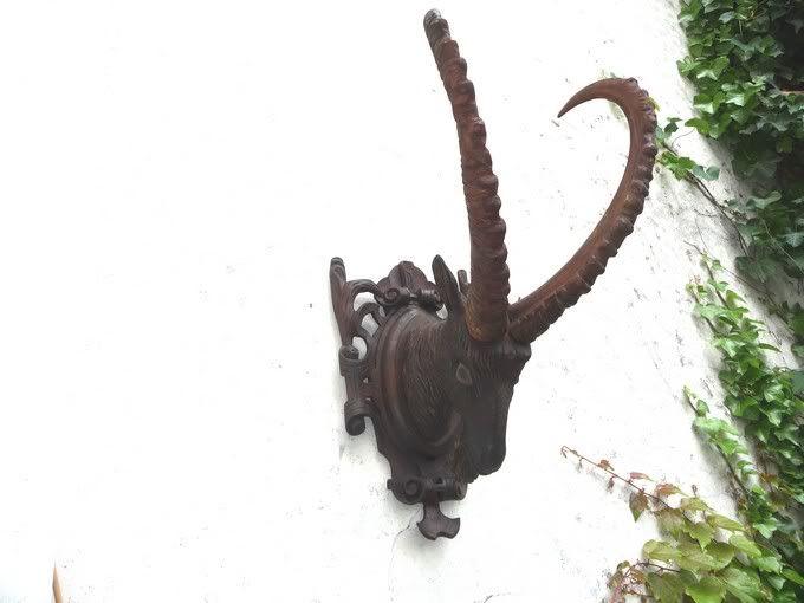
the long curved horn at (x=474, y=190) depth estimate (metres) ... 1.66
sensor-to-point (x=24, y=415) distance (metres) ... 1.69
direct distance point (x=24, y=415)–the long curved horn at (x=474, y=190) (metres) ... 0.88
range point (x=168, y=441) to point (x=345, y=400) (metres) ... 0.43
distance camera to point (x=397, y=351) (metres) ... 2.18
point (x=345, y=400) z-depth (metres) ... 2.19
point (x=168, y=441) observed depth (metres) ... 1.93
